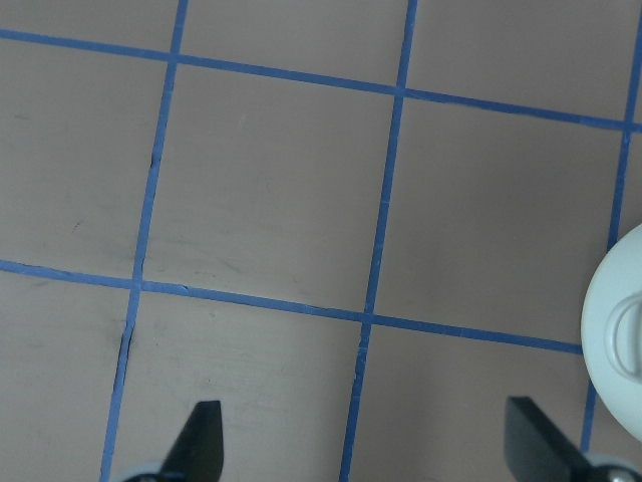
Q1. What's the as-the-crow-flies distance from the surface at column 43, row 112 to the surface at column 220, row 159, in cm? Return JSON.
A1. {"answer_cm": 19.2}

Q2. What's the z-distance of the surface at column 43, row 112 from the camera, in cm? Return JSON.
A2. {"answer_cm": 48.4}

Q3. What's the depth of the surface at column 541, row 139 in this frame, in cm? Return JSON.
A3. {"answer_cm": 48.8}

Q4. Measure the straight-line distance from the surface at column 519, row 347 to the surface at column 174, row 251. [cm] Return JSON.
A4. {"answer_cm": 37.0}

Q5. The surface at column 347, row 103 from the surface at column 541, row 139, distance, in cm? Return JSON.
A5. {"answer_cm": 20.7}

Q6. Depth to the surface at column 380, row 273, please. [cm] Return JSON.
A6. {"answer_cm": 48.0}

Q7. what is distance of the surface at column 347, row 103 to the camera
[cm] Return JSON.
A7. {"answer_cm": 48.7}

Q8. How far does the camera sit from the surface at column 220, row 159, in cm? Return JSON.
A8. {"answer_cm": 48.3}

